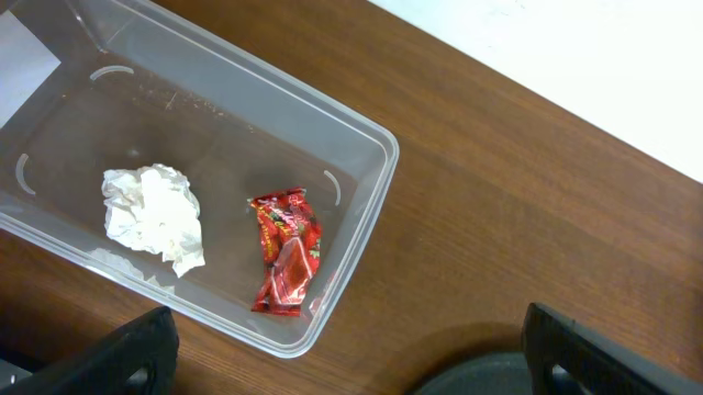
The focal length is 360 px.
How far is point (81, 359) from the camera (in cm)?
6.6
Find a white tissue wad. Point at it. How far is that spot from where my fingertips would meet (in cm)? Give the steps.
Where the fingertips would meet: pixel (348, 324), depth ~ 9.5 cm
White tissue wad: pixel (152, 224), depth ~ 29.8 cm
Forward = object depth - fingertip depth = 29.8 - 9.5 = 20.3 cm
Right of the fingertips ~ -16.7 cm
Down from the fingertips ~ -1.2 cm
Straight-line distance = sqrt(forward**2 + right**2 + down**2) = sqrt(20.3**2 + (-16.7)**2 + (-1.2)**2) = 26.3 cm
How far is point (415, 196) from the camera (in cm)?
38.8
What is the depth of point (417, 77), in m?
0.427
